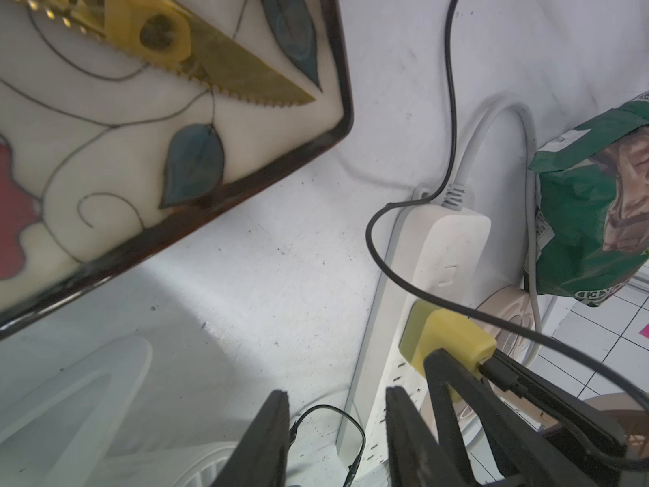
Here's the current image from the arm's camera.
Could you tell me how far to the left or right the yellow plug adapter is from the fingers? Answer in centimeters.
7.8 right
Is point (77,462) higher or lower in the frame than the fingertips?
lower
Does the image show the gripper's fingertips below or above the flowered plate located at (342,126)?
below
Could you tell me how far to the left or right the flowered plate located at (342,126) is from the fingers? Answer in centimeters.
1.0 right
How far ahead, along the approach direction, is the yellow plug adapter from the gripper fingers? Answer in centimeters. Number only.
6.1
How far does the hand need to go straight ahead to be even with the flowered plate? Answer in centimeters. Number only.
6.2
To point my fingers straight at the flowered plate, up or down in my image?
up
